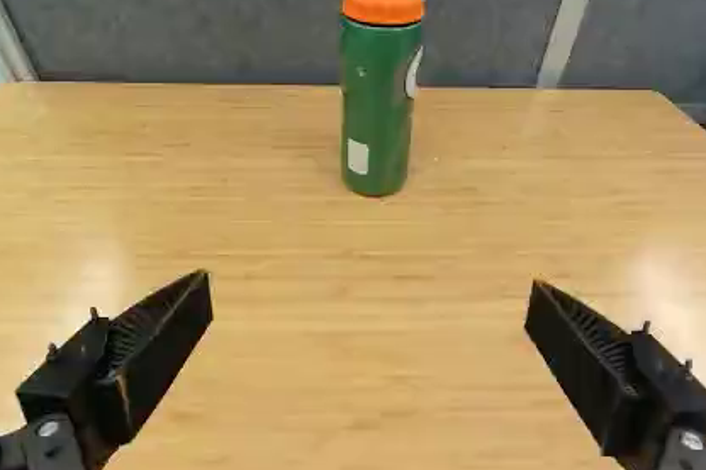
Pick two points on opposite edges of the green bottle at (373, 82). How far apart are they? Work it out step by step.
True size ≈ 6.9 cm
Edge pixels: (340, 82), (416, 82)
Apparent size = 416 − 340 = 76 px
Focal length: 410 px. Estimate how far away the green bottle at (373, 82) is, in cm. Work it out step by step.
Distance from the camera = focal length × true size ÷ apparent size = 410 × 6.9 ÷ 76 = 37.2 cm
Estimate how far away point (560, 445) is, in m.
0.26
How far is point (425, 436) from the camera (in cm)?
26.1
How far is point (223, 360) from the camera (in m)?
0.30
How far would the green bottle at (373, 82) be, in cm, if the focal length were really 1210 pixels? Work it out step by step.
Distance from the camera = focal length × true size ÷ apparent size = 1210 × 6.9 ÷ 76 = 109.9 cm
